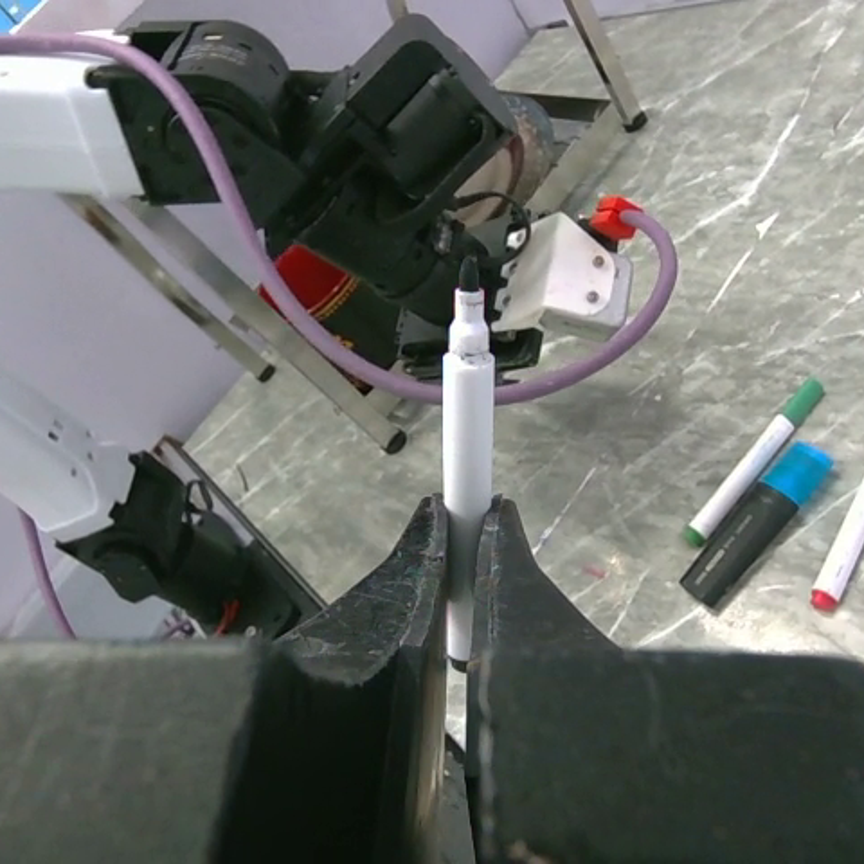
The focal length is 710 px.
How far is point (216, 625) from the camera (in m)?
0.583
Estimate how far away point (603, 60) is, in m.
0.631
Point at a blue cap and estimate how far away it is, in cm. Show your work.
Position in the image: (801, 468)
Edges: (782, 494), (814, 449)
Size in the image = √((814 − 782)² + (494 − 449)²) = 55 px
Real size ≈ 3.2 cm
Depth = focal length × real size / size in the image = 710 × 3.2 / 55 = 41.3 cm
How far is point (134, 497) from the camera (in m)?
0.510
